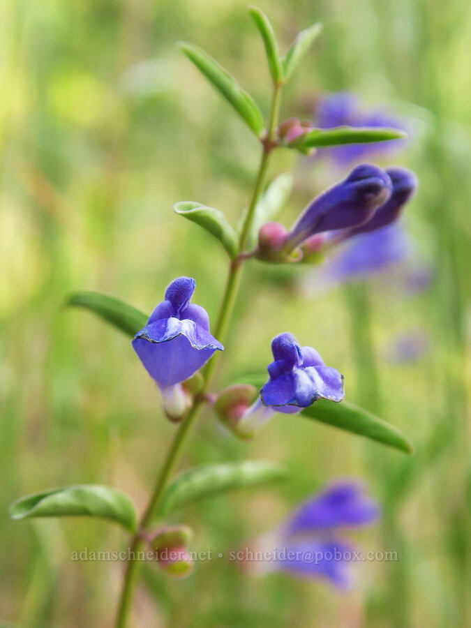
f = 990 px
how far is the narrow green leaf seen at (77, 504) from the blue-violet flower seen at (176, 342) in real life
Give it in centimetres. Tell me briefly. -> Just about 2.9 centimetres.
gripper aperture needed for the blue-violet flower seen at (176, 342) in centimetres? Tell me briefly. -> Best guess: 1.2 centimetres.
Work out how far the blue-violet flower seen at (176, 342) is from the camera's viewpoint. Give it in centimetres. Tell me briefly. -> 13.6 centimetres from the camera.
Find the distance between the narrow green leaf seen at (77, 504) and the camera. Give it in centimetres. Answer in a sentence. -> It's about 14.3 centimetres away.
